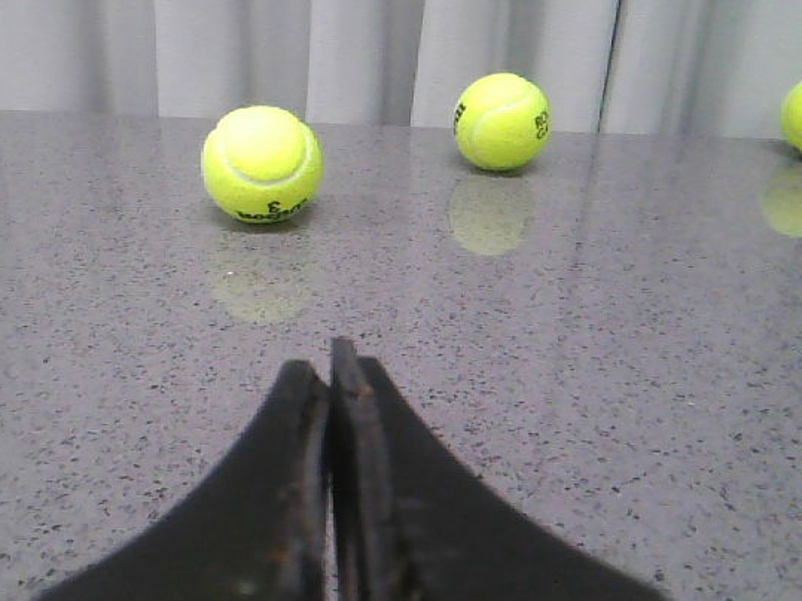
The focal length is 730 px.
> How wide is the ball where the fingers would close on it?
64 millimetres
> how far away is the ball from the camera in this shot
372 millimetres
